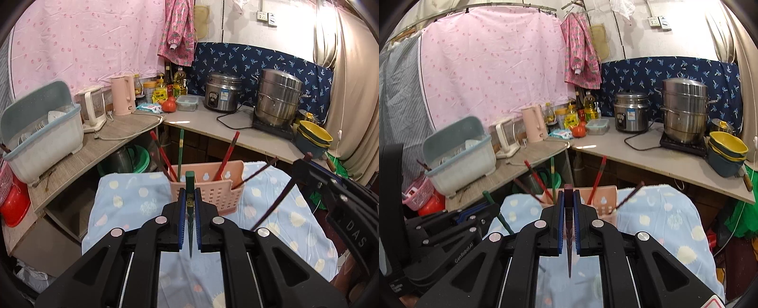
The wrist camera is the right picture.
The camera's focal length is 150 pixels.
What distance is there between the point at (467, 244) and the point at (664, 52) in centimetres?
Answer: ~132.7cm.
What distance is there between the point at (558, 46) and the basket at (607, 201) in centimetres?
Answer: ~129.6cm.
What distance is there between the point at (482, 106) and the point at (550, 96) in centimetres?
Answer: ~59.0cm.
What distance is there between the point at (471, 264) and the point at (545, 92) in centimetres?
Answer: ~122.2cm.
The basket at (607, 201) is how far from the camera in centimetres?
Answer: ~36.6cm.
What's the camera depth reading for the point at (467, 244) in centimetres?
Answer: ~7.2cm.
